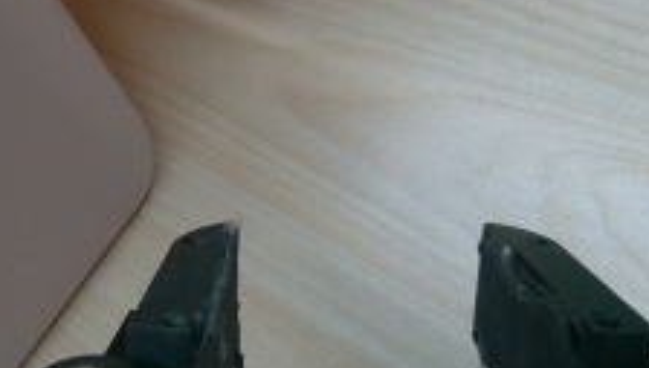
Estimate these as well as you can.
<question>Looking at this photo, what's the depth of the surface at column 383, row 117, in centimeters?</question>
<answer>18.3 cm</answer>
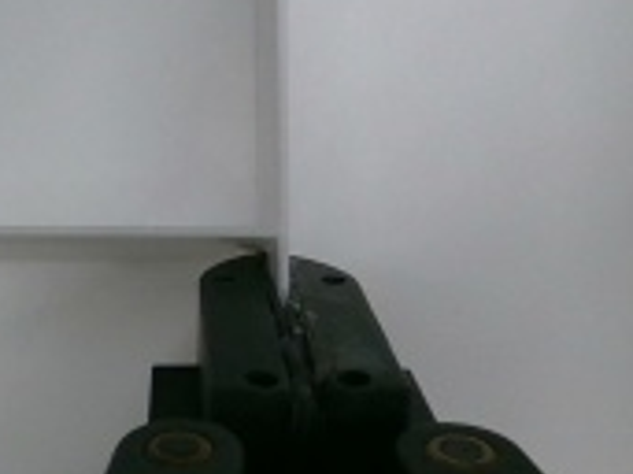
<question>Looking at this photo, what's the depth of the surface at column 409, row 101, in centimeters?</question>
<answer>16.9 cm</answer>
